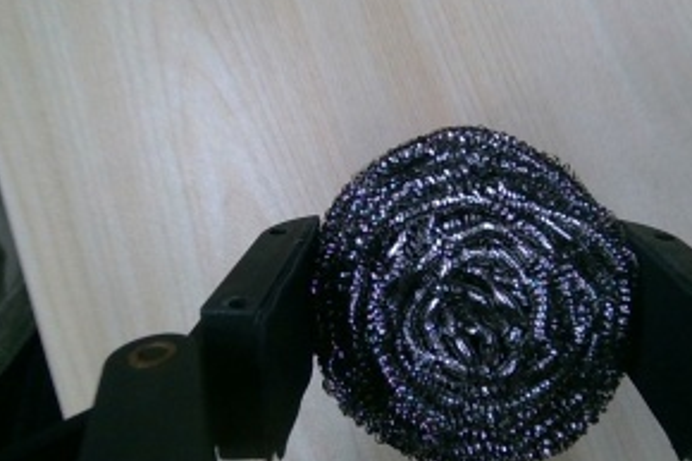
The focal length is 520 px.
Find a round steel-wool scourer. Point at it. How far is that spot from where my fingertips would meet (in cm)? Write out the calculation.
Where the fingertips would meet: at (453, 245), depth ≈ 11.2 cm
Round steel-wool scourer: at (473, 273), depth ≈ 7.5 cm
Ahead = object depth - fingertip depth = 7.5 - 11.2 = -3.7 cm
Right of the fingertips ≈ 0.0 cm
Down from the fingertips ≈ 0.2 cm
Straight-line distance = √(ahead² + right² + down²) = √((-3.7)² + 0.0² + 0.2²) = 3.7 cm
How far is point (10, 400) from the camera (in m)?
0.25
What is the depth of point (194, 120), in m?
0.16
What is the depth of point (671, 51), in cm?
14.7
